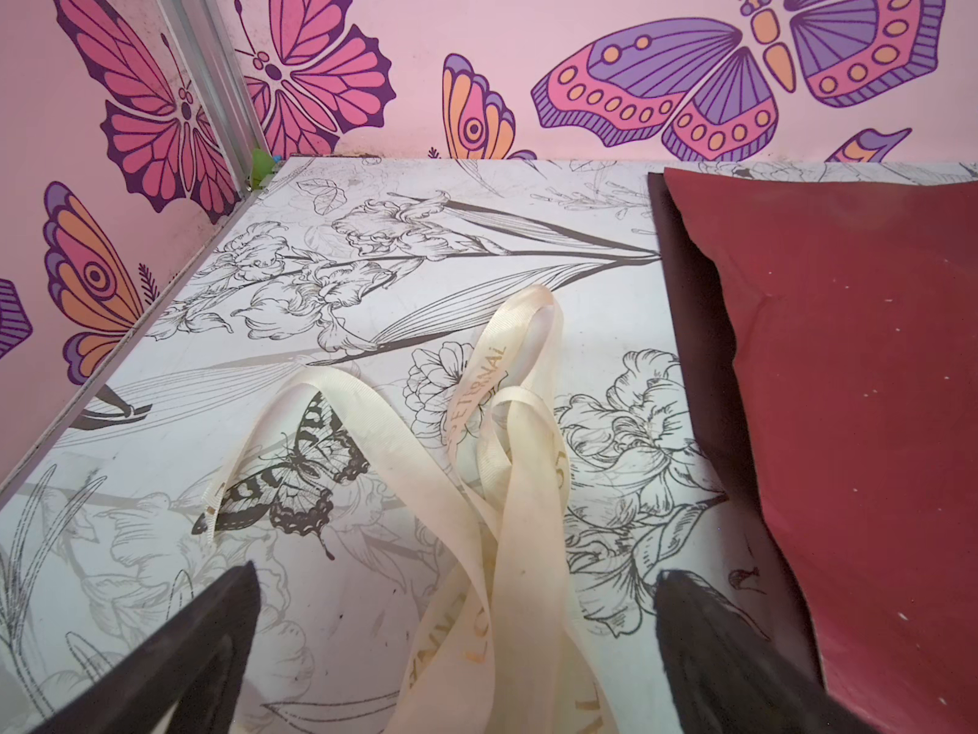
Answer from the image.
Question: Say how the jaws should travel, in their own frame, to arrive at the cream ribbon at [498, 674]. Measure in inches. Don't use digits.
Answer: Right one inch, then down two inches, then forward one inch.

